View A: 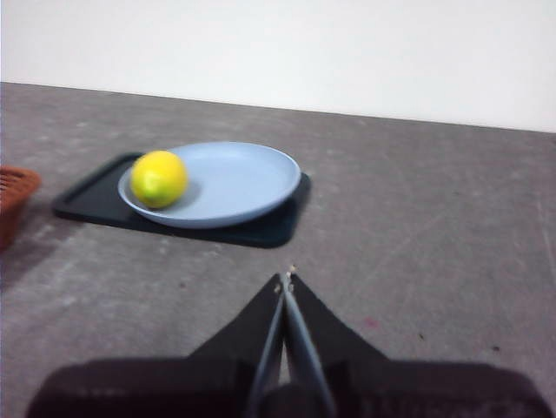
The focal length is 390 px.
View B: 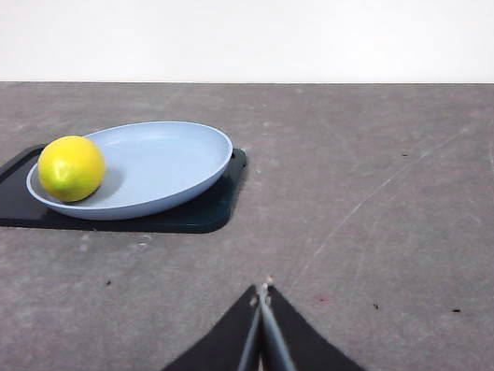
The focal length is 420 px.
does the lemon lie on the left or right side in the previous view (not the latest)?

left

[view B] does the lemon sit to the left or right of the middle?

left

